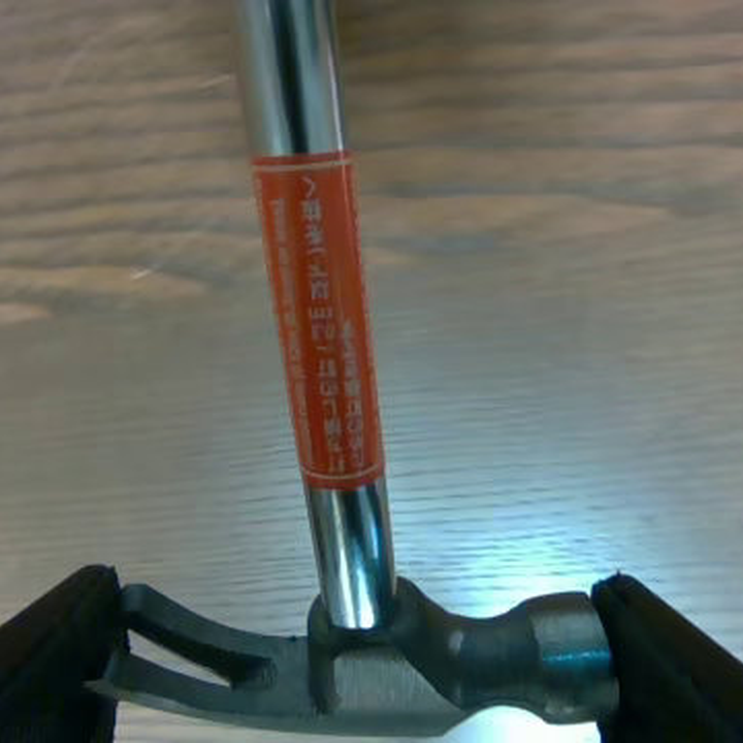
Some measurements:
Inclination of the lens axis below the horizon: 79 degrees
